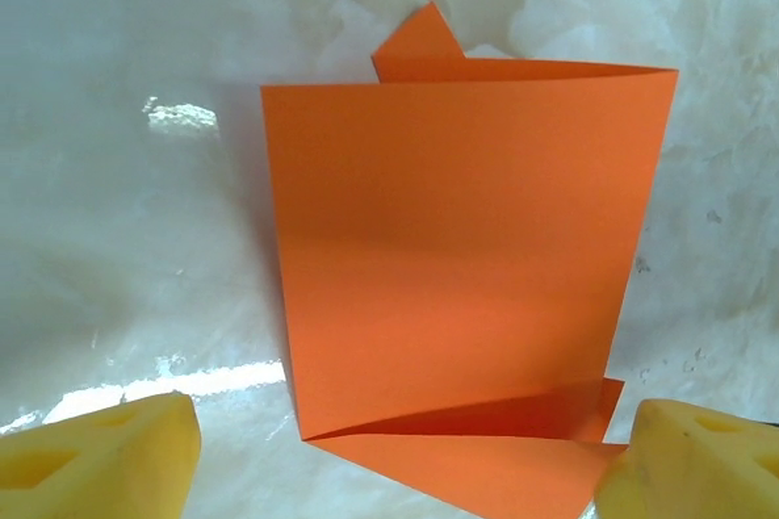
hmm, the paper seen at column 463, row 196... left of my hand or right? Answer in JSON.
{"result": "right"}
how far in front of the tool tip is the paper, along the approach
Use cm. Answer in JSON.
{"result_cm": 4.3}
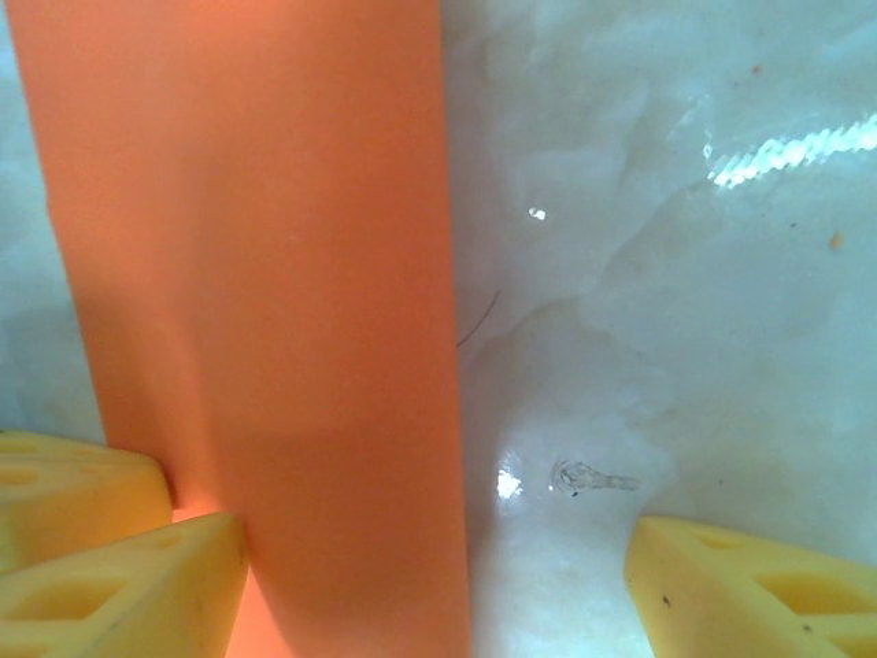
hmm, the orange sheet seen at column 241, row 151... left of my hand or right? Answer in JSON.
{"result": "left"}
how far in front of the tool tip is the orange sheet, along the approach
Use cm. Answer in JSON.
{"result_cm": 2.1}
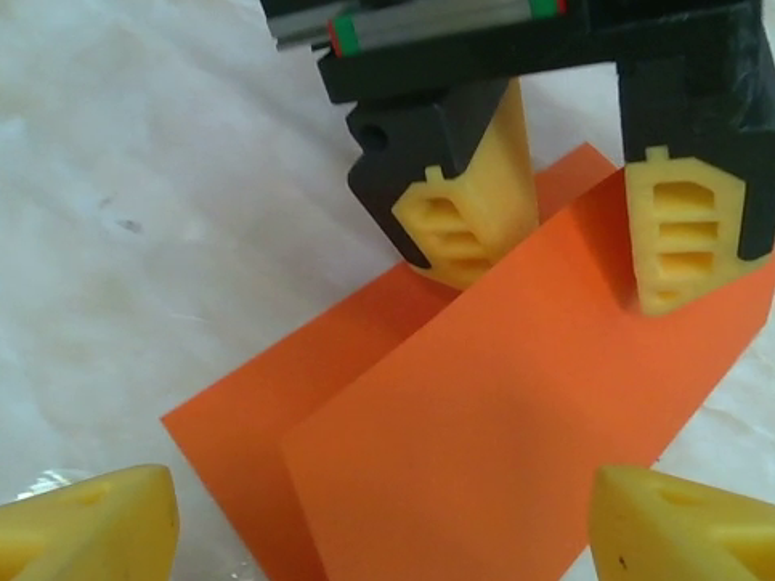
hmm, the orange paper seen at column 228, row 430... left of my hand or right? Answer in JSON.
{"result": "left"}
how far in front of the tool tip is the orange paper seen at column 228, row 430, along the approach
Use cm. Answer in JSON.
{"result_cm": 5.3}
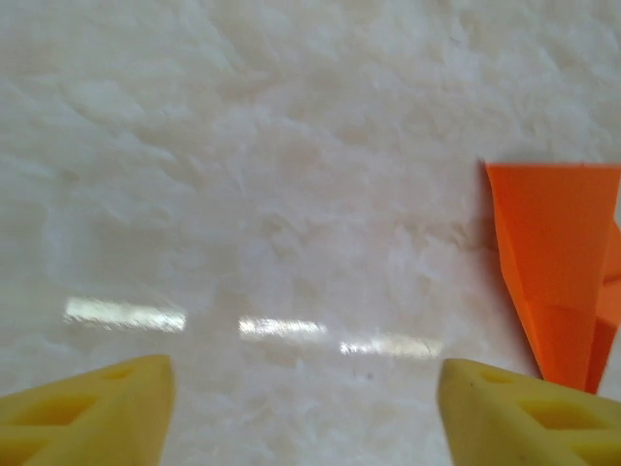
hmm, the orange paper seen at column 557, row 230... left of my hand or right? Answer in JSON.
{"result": "right"}
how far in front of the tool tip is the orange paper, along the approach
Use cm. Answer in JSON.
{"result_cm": 16.0}
